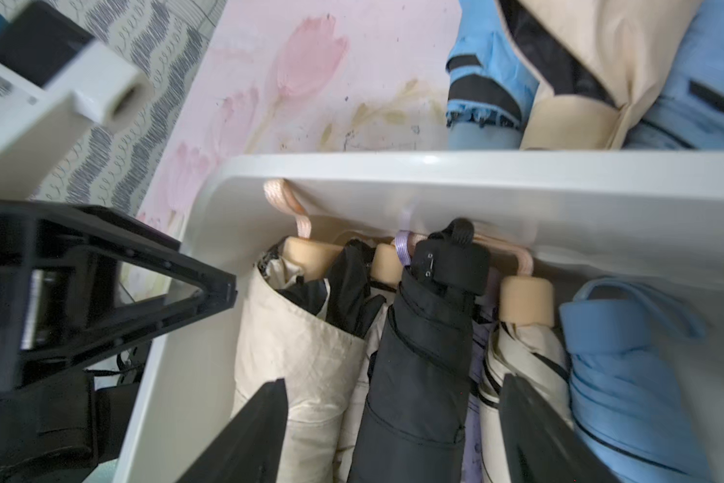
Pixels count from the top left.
As the camera sees it, are both 'the gripper isn't right of the light blue fabric umbrella at 629,416' and 'the light blue fabric umbrella at 629,416 isn't left of the gripper' true?
Yes
To swap the places of the light blue fabric umbrella at 629,416 and the black umbrella at 405,470, which way in the image must the black umbrella at 405,470 move, right or left?
Right
